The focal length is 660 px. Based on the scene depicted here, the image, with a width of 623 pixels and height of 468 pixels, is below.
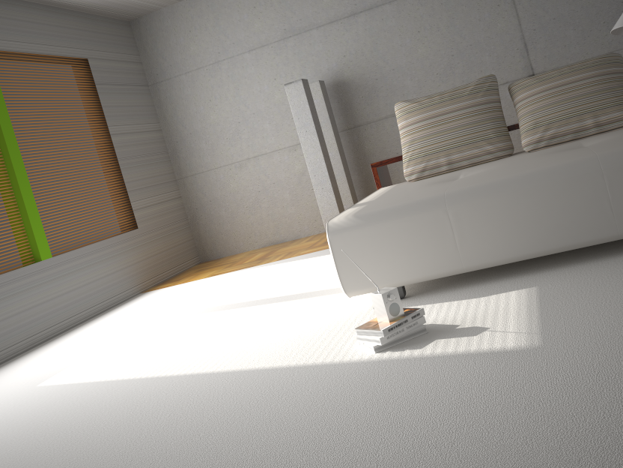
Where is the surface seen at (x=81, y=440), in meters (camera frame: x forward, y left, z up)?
(2.91, 0.97, -0.87)

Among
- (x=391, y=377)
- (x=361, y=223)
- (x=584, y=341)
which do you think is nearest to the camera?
(x=584, y=341)

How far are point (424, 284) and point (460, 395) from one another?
66.0 inches

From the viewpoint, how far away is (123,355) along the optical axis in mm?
4346

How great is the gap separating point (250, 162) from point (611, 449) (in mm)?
6698

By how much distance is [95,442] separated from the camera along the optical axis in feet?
9.33

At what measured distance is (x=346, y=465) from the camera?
6.46 feet

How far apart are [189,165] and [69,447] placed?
5.68m

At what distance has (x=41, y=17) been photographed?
21.7 ft

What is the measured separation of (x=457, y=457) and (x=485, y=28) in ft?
19.6

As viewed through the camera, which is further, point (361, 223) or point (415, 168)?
point (415, 168)

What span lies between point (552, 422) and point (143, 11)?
7353mm

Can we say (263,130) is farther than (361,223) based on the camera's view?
Yes

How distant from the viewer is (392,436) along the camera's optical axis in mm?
2061

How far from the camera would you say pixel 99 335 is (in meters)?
5.36

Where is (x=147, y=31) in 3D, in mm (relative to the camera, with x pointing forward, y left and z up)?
(8093, 2032, 2503)

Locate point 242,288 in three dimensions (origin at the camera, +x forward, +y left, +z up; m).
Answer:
(5.60, 0.58, -0.45)

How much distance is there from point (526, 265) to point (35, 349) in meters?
4.02

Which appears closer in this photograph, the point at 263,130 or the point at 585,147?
the point at 585,147

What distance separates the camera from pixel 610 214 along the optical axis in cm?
317

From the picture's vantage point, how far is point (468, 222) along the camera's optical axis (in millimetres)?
3384

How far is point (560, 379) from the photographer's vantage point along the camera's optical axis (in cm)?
209

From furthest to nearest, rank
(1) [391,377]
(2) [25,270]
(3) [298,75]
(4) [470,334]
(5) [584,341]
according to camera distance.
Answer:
(3) [298,75]
(2) [25,270]
(4) [470,334]
(1) [391,377]
(5) [584,341]
